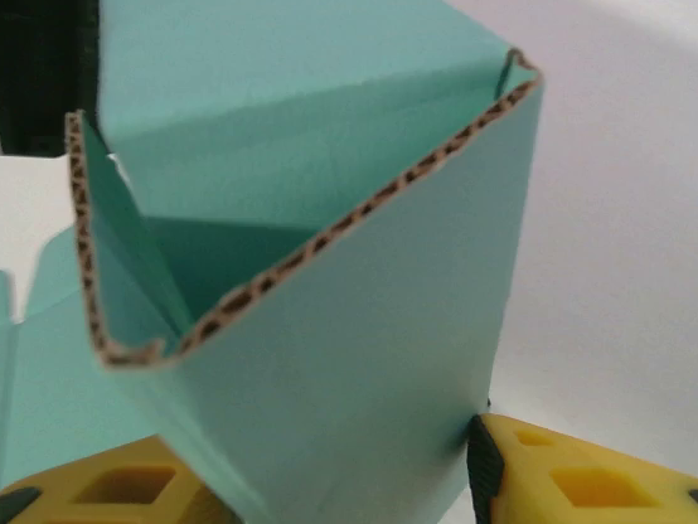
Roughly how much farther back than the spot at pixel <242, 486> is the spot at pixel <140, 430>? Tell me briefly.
Close to 17.6 centimetres.
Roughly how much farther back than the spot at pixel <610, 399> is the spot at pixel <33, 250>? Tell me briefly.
Close to 11.8 centimetres.
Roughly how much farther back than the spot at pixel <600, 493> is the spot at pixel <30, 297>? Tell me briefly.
Close to 20.8 centimetres.
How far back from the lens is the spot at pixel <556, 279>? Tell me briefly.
About 18.8 centimetres from the camera.
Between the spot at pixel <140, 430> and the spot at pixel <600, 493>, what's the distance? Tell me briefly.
Approximately 21.0 centimetres.
